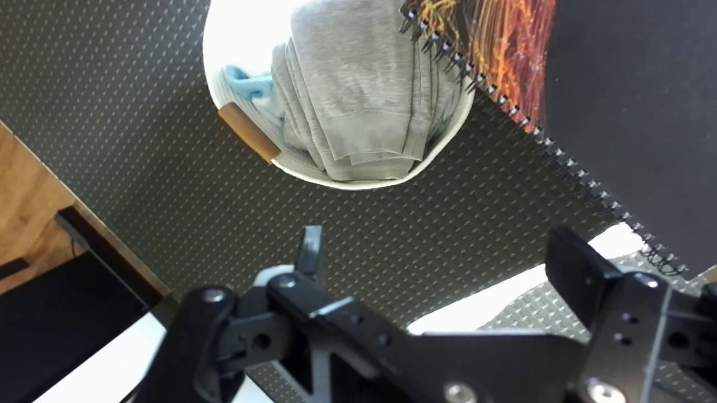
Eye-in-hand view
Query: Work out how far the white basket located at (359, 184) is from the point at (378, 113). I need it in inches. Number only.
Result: 4.5
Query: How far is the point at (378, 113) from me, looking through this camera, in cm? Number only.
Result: 61.5
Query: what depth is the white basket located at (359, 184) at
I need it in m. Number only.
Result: 0.653
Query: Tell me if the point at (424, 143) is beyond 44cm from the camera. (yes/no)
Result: Yes
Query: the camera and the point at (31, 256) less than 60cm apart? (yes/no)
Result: No
